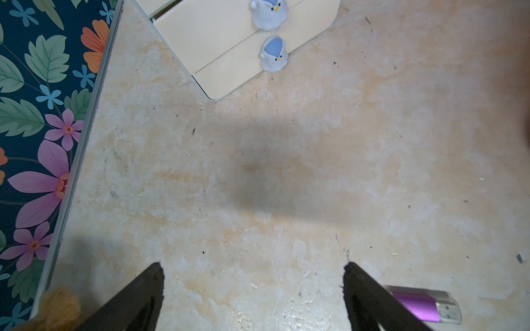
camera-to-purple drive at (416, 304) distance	0.152 meters
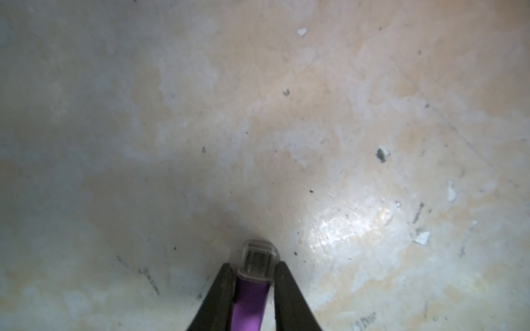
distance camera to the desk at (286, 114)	0.073 meters
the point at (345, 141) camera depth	0.075 meters
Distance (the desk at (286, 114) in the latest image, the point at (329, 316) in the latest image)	0.092 meters
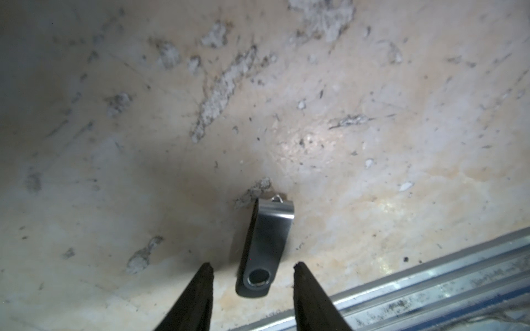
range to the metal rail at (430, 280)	0.129 meters
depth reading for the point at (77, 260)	0.087 meters
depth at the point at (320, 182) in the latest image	0.088 meters
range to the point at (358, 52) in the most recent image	0.070 meters
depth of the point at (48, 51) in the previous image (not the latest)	0.069 meters
